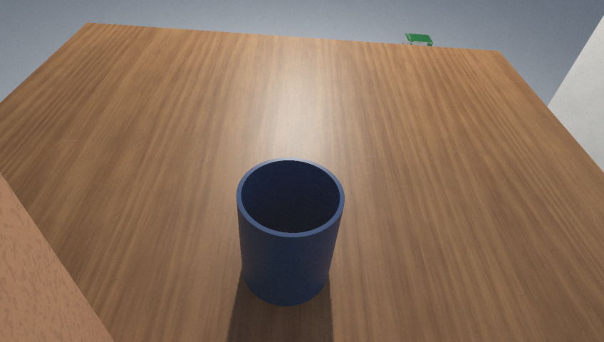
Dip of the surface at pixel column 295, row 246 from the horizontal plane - 90°
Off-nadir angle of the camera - 47°
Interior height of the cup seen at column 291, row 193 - 78 millimeters
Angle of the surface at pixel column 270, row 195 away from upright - 0°
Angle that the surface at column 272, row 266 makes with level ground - 90°
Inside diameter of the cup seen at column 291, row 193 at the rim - 65 millimeters
